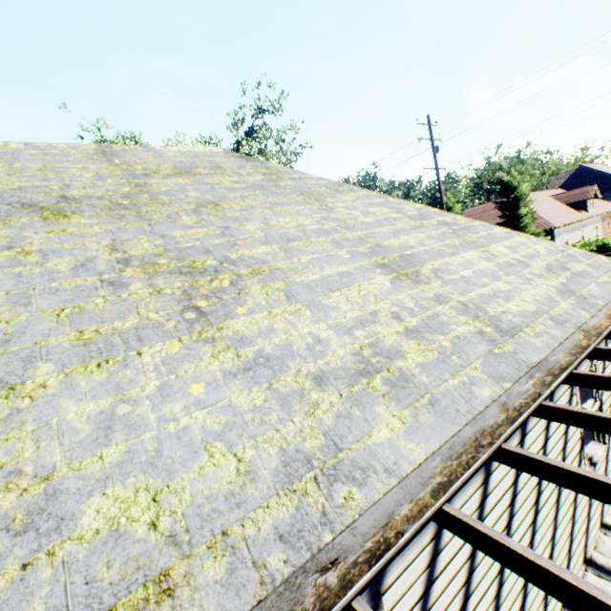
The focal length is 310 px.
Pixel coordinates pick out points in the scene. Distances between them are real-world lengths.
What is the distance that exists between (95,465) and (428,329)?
288 cm

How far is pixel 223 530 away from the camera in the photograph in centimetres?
156

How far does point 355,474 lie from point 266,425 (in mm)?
636

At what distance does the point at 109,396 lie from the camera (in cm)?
199

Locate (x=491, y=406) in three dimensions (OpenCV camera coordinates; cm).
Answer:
(163, 88, 268)

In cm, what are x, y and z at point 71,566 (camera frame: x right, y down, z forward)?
(-105, 116, 136)

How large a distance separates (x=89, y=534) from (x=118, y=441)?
1.48 ft

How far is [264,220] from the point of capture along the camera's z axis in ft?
14.6

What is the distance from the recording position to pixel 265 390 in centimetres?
223

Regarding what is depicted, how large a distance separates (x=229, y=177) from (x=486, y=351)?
16.2ft

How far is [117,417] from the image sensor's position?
6.23 feet

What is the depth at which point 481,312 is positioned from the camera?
3.56m

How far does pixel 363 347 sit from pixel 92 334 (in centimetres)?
221

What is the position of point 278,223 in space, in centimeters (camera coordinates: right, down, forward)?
(-39, -118, 443)

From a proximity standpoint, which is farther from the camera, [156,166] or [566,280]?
[156,166]

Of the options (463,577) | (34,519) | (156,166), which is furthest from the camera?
(156,166)

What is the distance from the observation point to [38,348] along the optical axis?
217 centimetres

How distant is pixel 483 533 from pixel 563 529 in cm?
360

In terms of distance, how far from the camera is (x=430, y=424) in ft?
7.42

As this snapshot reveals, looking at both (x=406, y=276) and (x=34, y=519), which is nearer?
(x=34, y=519)

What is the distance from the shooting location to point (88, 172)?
4.64 m

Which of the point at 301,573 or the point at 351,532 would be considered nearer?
the point at 301,573

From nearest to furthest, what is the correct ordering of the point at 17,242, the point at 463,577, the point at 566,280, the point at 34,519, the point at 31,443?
the point at 34,519 < the point at 31,443 < the point at 463,577 < the point at 17,242 < the point at 566,280
